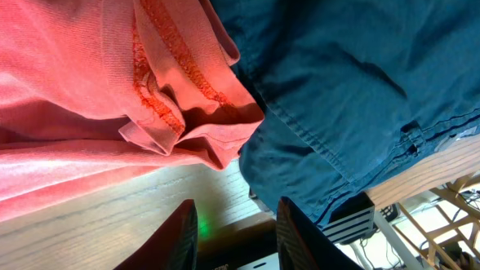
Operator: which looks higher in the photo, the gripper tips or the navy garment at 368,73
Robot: The navy garment at 368,73
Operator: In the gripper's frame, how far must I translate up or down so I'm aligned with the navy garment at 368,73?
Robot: 3 centimetres up
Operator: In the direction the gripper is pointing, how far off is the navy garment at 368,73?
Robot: 8 centimetres
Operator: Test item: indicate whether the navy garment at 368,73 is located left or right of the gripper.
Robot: Right
